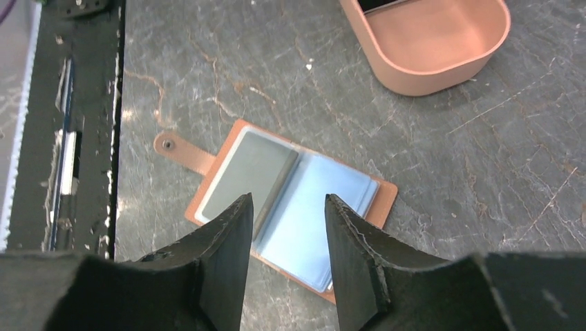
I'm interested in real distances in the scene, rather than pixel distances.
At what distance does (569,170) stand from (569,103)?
57 mm

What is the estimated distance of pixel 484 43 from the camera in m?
0.25

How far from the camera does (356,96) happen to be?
0.28 metres

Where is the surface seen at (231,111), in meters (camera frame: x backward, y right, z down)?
(-0.296, -0.059, -0.055)

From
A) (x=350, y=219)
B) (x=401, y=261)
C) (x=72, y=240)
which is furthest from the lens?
(x=72, y=240)

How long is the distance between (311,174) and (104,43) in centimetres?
30.4

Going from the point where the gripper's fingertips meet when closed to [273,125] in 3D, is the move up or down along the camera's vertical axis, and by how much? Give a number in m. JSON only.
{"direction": "up", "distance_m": 0.056}

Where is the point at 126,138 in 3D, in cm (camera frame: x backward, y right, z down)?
(-31.1, -17.3, -2.9)

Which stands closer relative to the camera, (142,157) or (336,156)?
(336,156)

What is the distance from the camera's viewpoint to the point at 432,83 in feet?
0.78

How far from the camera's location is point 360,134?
26.5 cm

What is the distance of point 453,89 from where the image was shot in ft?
0.85

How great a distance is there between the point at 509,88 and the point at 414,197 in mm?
125

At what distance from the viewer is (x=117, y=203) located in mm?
292

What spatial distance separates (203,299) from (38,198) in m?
0.34

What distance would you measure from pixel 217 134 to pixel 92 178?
140 mm

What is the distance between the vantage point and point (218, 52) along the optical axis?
0.32 metres

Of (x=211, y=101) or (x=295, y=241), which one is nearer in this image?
(x=295, y=241)

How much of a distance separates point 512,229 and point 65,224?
398 millimetres

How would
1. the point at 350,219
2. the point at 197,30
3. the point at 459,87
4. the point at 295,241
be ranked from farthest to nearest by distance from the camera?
the point at 197,30 → the point at 459,87 → the point at 295,241 → the point at 350,219

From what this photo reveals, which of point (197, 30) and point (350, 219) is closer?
point (350, 219)

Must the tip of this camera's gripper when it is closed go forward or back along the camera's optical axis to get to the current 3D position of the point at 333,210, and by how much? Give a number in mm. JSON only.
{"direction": "back", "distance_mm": 31}

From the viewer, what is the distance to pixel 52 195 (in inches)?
12.06

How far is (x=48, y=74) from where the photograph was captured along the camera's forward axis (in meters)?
0.35

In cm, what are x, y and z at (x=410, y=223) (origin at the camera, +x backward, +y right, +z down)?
(-23.7, 9.4, 4.5)

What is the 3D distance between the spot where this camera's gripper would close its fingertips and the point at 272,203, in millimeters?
102

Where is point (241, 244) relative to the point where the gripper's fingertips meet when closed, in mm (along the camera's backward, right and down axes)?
(42, -16, 11)
